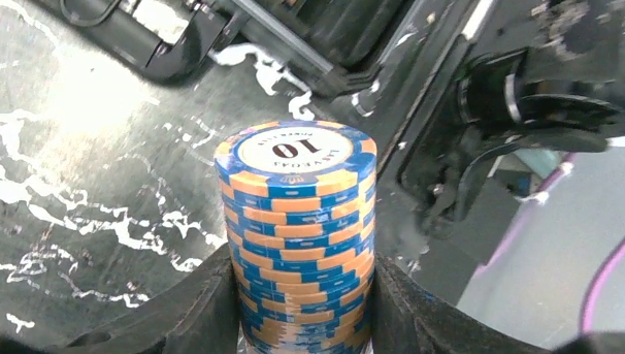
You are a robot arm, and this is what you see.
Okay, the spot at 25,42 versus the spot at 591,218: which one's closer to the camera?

the spot at 25,42

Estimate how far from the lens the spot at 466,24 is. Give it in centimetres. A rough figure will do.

37 cm

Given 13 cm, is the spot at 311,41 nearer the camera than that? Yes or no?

no

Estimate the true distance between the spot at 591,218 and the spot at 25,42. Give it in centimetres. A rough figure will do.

47 cm

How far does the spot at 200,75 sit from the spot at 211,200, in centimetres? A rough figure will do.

8 cm

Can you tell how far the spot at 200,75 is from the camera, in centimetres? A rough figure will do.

30 cm

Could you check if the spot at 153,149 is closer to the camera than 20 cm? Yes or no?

no

